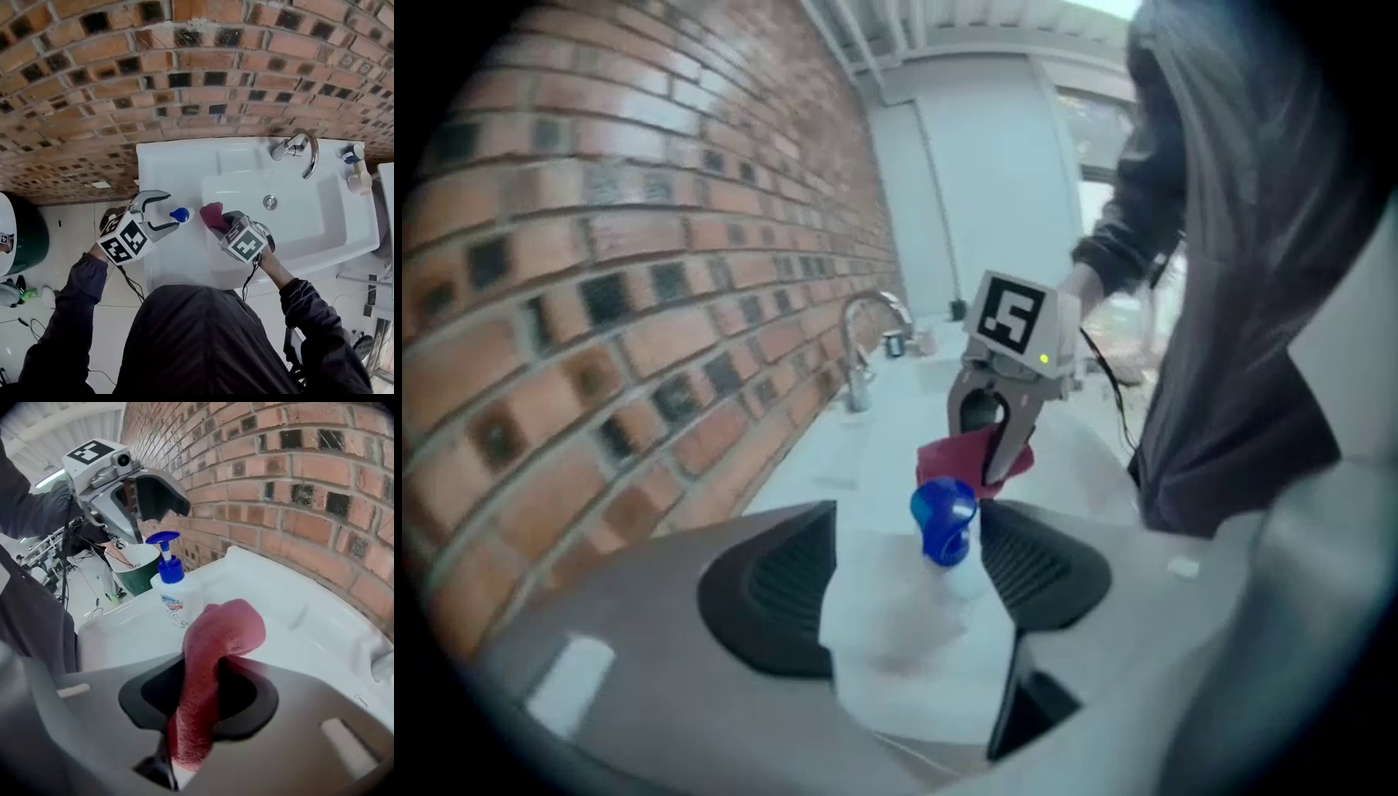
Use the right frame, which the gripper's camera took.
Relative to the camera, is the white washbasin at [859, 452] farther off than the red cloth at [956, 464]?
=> yes
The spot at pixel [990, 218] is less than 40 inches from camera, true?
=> no
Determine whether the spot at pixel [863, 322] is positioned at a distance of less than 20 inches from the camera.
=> no
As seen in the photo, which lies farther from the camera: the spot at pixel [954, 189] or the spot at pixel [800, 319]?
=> the spot at pixel [954, 189]
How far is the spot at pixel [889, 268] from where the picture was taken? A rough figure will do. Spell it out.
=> forty-nine inches
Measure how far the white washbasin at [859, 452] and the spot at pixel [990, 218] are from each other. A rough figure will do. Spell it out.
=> seventy inches
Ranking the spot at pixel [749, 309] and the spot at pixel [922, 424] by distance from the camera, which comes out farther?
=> the spot at pixel [922, 424]
